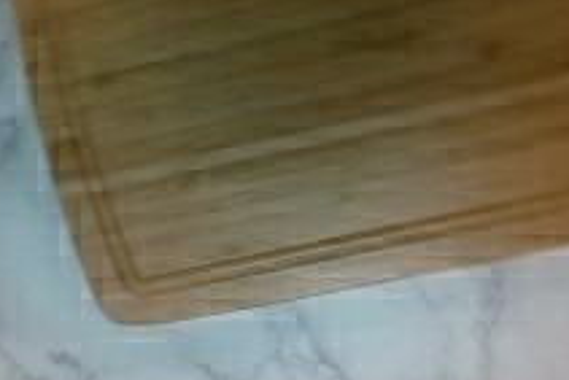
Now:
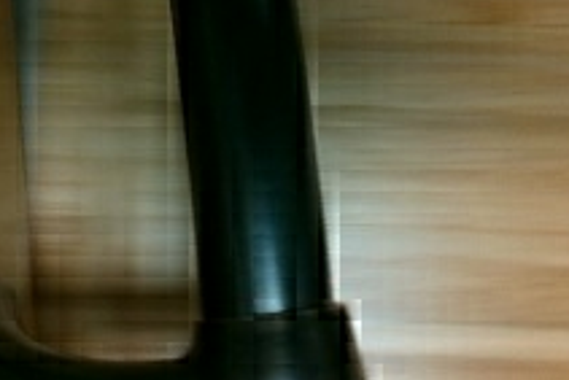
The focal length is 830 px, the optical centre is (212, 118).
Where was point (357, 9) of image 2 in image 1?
[179, 4]
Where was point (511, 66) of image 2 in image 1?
[259, 10]
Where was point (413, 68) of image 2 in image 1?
[212, 25]
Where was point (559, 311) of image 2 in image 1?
[307, 119]
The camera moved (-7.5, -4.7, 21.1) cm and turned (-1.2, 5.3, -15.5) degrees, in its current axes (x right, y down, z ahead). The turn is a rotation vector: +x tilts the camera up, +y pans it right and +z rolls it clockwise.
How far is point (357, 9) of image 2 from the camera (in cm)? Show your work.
In image 1: (179, 4)
Lens distortion: small
Without the rotation = (179, 4) rotated by (1.2, -5.3, 15.5) degrees = (137, -29)
Shift in x = 137 - 357 = -220 px
Pixels from centre = 137 - 212 = -75 px
Depth = (focal length · move right - pixels from centre · move ahead) / shift = (830 · (-7.5) - (-75) · 21.1) / (-220) = (-6225 - (-1582.5)) / (-220) = -4642.5 / (-220) = 21.1 cm
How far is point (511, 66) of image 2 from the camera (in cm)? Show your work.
In image 1: (259, 10)
Lens distortion: small
Without the rotation = (259, 10) rotated by (1.2, -5.3, 15.5) degrees = (213, -1)
Shift in x = 213 - 511 = -298 px
Pixels from centre = 213 - 212 = 1 px
Depth = (focal length · move right - pixels from centre · move ahead) / shift = (830 · (-7.5) - 1 · 21.1) / (-298) = (-6225 - 21.1) / (-298) = -6246.1 / (-298) = 21.0 cm
